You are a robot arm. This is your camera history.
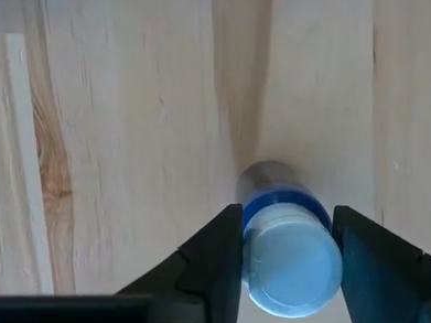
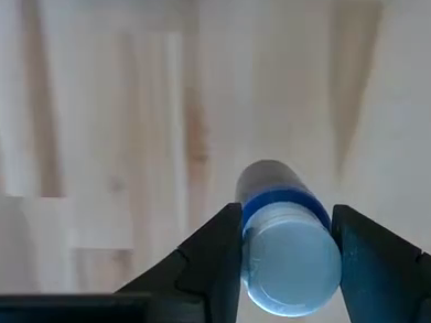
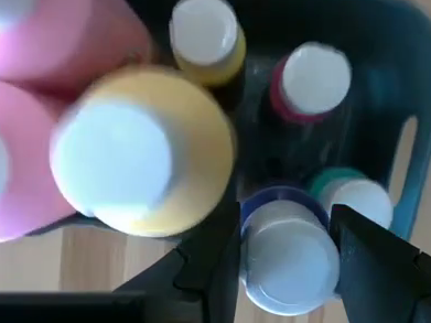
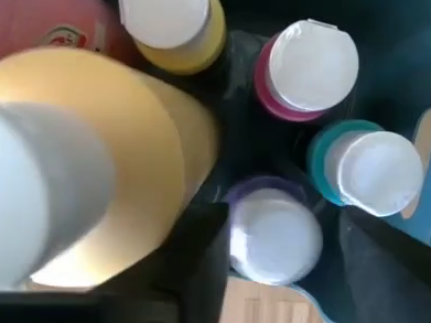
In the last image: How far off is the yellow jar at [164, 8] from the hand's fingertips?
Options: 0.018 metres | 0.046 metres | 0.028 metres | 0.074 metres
0.074 metres
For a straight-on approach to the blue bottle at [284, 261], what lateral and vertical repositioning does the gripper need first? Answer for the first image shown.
left: 0.002 metres, down: 0.001 metres
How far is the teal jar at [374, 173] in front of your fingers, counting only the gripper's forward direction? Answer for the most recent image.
0.007 metres
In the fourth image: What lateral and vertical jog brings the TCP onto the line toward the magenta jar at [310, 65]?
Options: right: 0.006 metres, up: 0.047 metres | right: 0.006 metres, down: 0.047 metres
right: 0.006 metres, up: 0.047 metres
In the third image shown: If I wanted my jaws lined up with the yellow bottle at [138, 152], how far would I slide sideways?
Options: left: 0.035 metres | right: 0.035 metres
left: 0.035 metres
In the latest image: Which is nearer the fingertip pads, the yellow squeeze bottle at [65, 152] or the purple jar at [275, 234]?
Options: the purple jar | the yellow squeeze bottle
the purple jar
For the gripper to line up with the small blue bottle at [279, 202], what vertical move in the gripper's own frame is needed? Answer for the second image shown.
up: 0.008 metres
